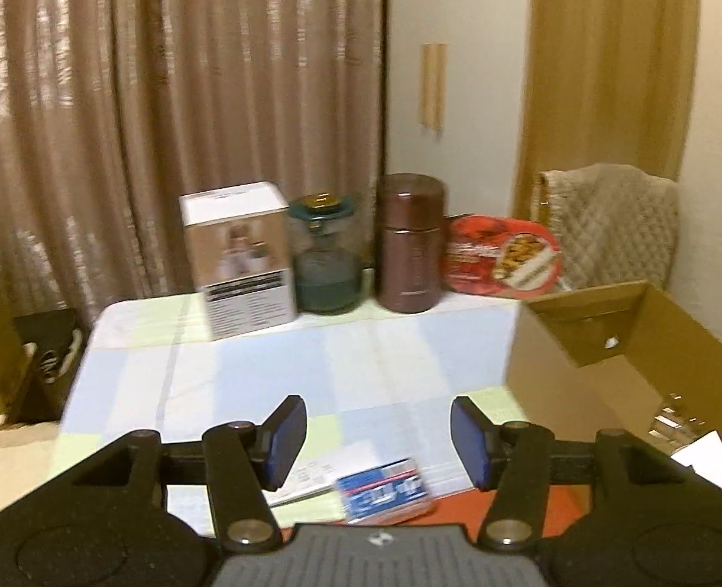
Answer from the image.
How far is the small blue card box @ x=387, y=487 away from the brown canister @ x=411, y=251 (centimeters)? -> Approx. 35.1 centimeters.
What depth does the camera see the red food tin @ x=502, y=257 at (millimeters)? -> Approx. 686 millimeters.
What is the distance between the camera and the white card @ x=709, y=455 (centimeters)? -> Approx. 32.2 centimeters.
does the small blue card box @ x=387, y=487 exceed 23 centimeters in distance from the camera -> Yes.
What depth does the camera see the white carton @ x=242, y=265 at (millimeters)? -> Approx. 577 millimeters.
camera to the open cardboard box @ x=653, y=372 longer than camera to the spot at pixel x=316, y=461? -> Yes.
